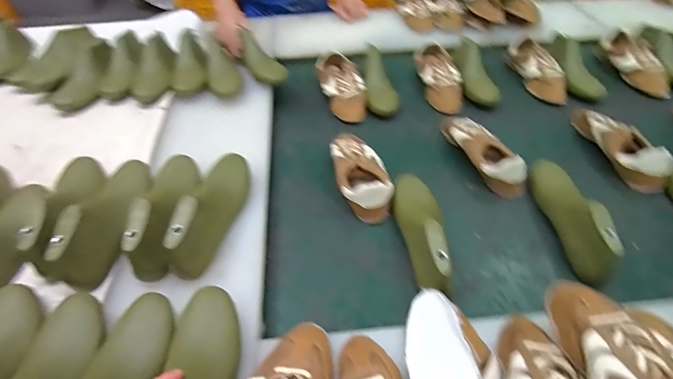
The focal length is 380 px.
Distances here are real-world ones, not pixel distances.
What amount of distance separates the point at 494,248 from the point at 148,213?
1.877 ft

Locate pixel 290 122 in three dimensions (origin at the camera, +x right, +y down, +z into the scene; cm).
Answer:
(-10.9, -15.7, 88.1)

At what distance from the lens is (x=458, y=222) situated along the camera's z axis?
709 mm

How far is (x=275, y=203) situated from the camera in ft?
2.39

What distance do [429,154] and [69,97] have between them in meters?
0.87

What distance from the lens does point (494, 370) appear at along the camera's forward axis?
42.6cm

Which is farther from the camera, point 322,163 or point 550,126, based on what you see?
point 550,126

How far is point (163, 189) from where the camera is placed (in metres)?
0.63

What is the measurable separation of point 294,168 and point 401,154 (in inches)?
9.63

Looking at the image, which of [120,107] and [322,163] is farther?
[120,107]

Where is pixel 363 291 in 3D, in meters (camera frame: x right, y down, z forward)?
(0.044, 0.167, 0.618)

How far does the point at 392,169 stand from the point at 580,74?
1.912 feet

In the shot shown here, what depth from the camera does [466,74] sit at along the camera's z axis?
39.50 inches

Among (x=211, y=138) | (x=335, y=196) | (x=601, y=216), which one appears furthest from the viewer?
(x=211, y=138)

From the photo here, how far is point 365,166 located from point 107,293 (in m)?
0.47

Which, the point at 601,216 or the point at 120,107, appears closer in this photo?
the point at 601,216

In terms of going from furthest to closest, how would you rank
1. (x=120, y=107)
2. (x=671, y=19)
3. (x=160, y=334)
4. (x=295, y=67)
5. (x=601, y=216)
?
(x=671, y=19) > (x=295, y=67) > (x=120, y=107) > (x=601, y=216) > (x=160, y=334)

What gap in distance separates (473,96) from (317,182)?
478 mm

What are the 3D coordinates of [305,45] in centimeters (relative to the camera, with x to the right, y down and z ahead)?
(-9.3, -43.8, 114.3)

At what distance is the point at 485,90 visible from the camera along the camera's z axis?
3.188 ft

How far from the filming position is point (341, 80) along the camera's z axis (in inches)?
37.61

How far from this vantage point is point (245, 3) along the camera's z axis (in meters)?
1.35

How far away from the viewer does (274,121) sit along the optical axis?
88.6 cm
